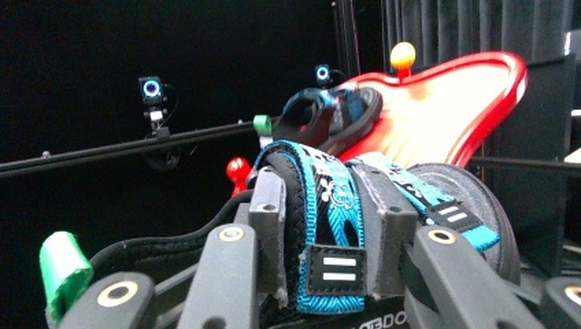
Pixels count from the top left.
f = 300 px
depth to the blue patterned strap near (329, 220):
9.1 cm
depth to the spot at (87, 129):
107.1 cm
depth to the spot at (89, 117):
107.3 cm
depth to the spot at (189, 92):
125.1 cm
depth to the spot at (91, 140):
108.1 cm
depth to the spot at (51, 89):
100.7 cm
